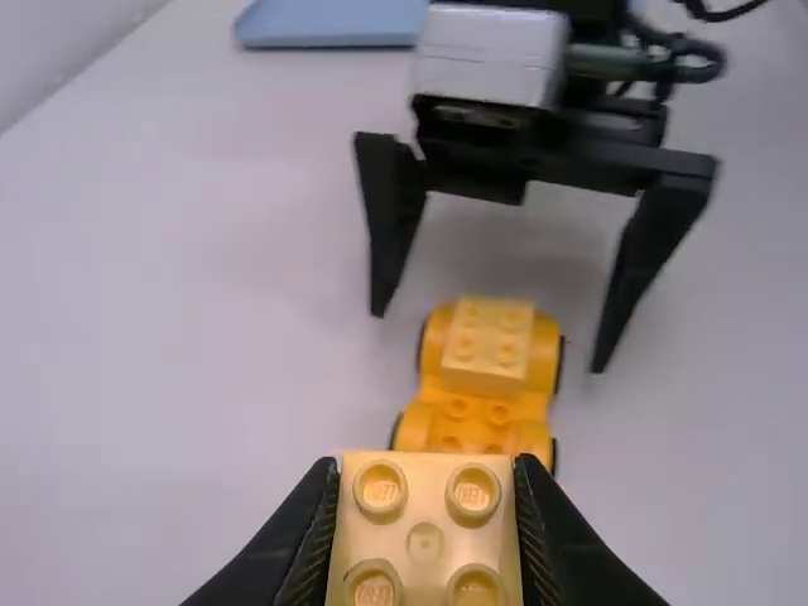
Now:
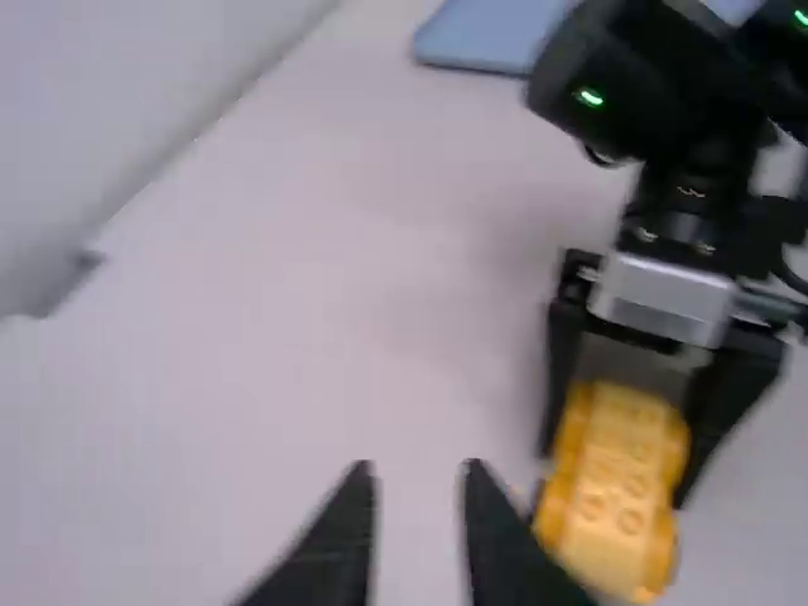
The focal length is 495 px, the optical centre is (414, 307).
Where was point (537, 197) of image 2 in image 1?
hidden
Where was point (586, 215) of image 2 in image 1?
hidden
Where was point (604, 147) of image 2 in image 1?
moved
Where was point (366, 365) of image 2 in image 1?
[156, 360]
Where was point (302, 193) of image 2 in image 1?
[100, 190]
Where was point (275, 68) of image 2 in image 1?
[84, 72]
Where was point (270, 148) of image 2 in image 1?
[68, 150]
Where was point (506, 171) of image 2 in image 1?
[329, 138]
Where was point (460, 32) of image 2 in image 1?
[286, 17]
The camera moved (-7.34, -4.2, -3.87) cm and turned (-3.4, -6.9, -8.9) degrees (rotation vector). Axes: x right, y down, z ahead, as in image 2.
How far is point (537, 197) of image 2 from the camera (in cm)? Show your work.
Same point in image 1: hidden, so can't triangulate
Depth by eye ≈ 38.1 cm
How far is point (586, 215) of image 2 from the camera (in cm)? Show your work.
Same point in image 1: hidden, so can't triangulate
Depth by eye ≈ 36.6 cm
